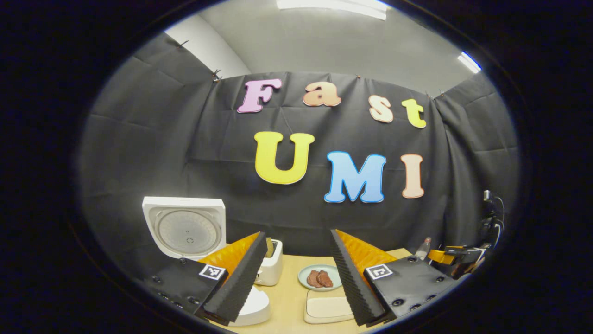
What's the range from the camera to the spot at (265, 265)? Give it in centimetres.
42.5 centimetres

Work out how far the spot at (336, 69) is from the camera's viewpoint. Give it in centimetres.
180.5 centimetres

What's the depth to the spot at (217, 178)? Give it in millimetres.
849 millimetres

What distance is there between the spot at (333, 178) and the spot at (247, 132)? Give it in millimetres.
618 millimetres

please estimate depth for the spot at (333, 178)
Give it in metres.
0.812 metres

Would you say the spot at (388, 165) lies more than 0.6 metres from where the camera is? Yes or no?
Yes

